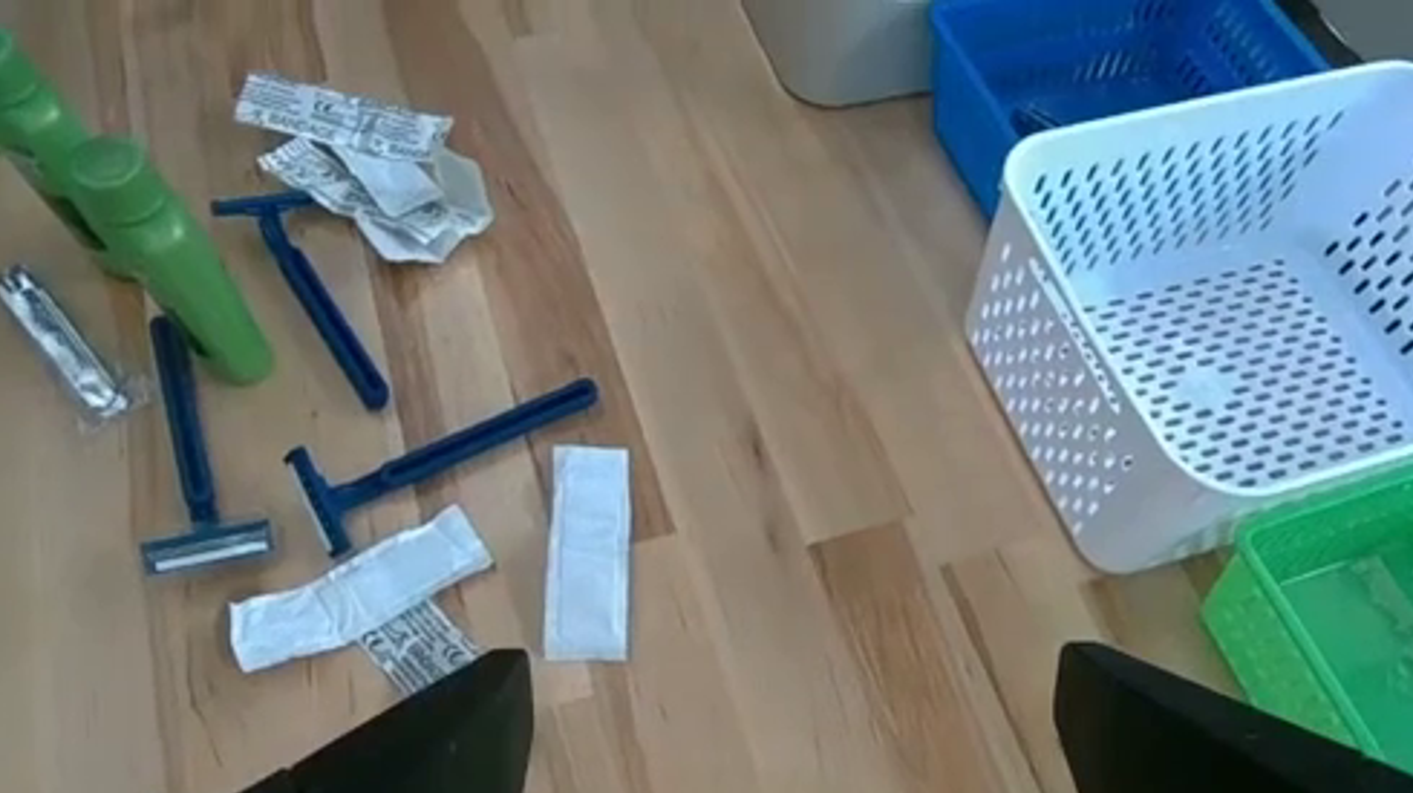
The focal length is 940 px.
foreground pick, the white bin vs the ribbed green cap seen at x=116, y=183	the ribbed green cap
